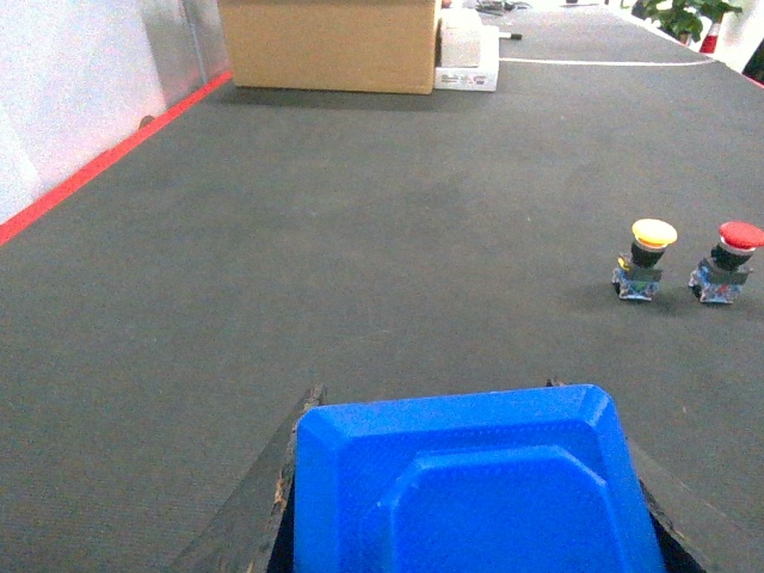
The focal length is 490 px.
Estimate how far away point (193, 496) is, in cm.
33.1
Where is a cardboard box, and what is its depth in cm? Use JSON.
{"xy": [481, 78], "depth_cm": 106.0}
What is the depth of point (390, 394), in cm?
39.9
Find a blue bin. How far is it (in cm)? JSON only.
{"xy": [516, 480], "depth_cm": 6.1}
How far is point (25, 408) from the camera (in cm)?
38.9
